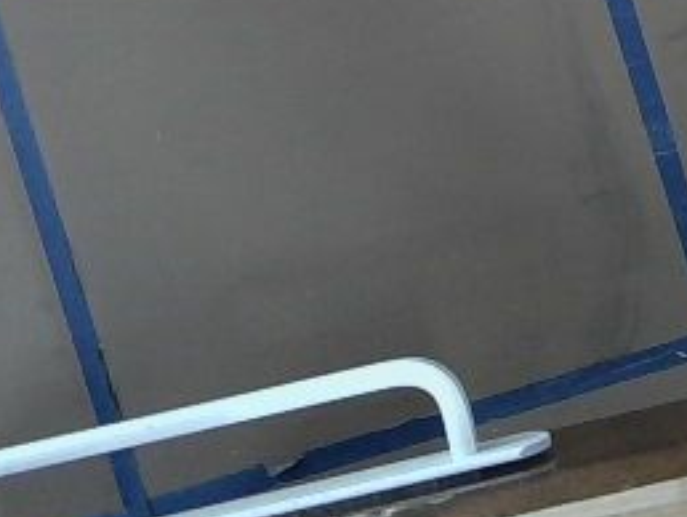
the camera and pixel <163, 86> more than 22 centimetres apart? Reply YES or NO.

YES

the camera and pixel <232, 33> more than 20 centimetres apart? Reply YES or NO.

YES

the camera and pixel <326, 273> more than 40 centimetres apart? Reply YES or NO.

YES

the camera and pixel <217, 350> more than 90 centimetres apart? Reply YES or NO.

NO

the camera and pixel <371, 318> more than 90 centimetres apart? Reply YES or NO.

NO

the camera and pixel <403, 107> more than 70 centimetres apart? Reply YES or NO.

NO

